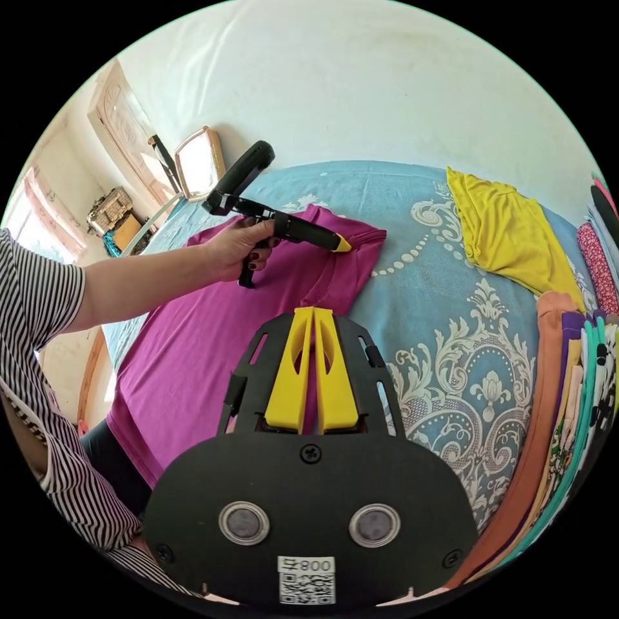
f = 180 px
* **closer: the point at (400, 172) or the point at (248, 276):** the point at (248, 276)
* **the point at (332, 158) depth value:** 0.504 meters
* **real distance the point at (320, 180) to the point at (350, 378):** 0.545 meters
